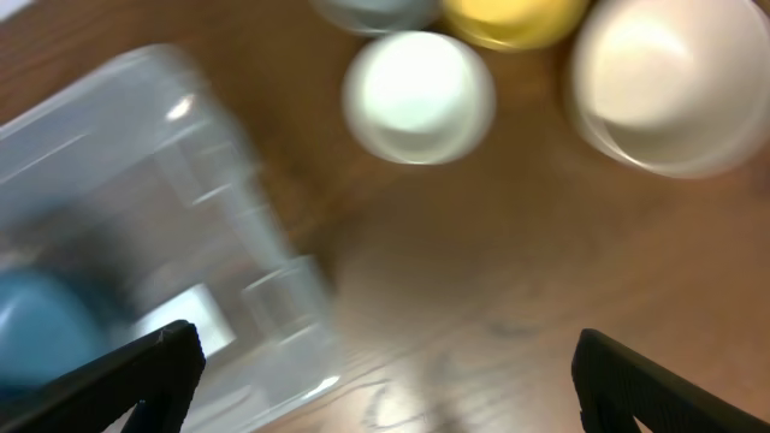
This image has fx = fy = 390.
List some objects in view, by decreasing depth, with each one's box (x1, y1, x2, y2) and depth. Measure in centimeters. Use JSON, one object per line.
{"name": "clear plastic bin", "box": [0, 46, 338, 433], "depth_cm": 40.1}
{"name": "white cup", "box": [343, 31, 494, 164], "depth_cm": 39.3}
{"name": "white cup", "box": [570, 0, 770, 178], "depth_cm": 37.6}
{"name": "blue round object", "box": [0, 269, 109, 390], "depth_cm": 35.0}

